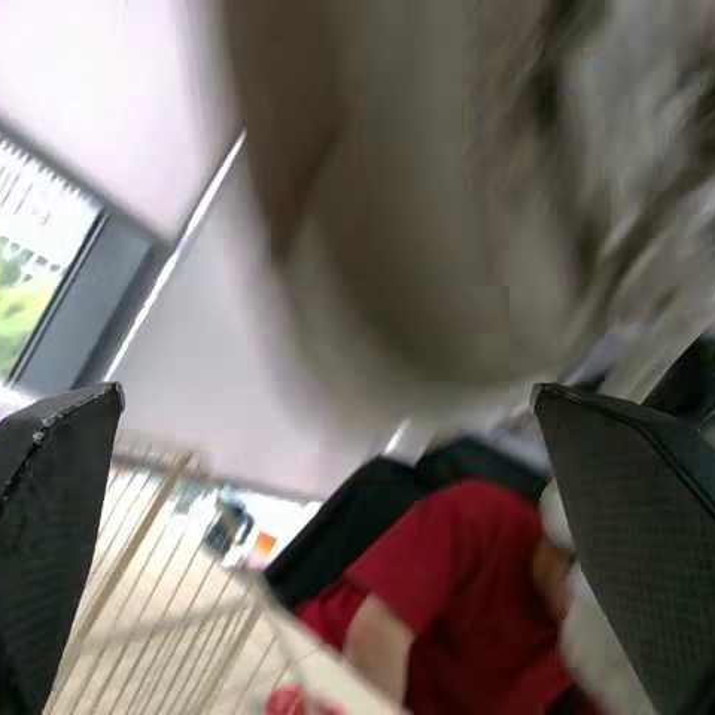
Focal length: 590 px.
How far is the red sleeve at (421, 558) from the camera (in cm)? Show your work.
Actual size ≈ 19.4 cm
Endpoints: (384, 602), (463, 512)
Size in pixels = √((463 − 384)² + (602 − 512)²) = 120 px
Depth = focal length × actual size ÷ size in pixels = 590 × 19.4 ÷ 120 = 95.4 cm
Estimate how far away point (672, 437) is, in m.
0.074
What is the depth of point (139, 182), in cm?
103.9
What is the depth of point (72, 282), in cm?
106.5
